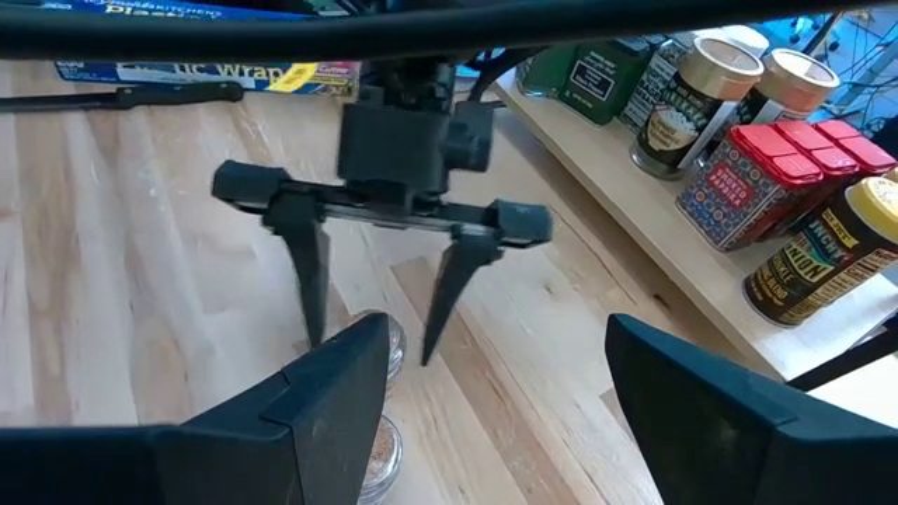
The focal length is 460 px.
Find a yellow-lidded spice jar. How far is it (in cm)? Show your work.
Position in the image: (839, 251)
Edge pixels: (806, 220), (856, 285)
Apparent span = √((856 - 806)² + (285 - 220)²) = 82 px
Actual span ≈ 5.2 cm
Distance = focal length × actual span / apparent span = 460 × 5.2 / 82 = 29.2 cm
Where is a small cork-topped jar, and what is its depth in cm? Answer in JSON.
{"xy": [385, 460], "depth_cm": 25.4}
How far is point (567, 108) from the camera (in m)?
0.47
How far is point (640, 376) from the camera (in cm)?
8.9
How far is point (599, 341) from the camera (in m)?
0.35
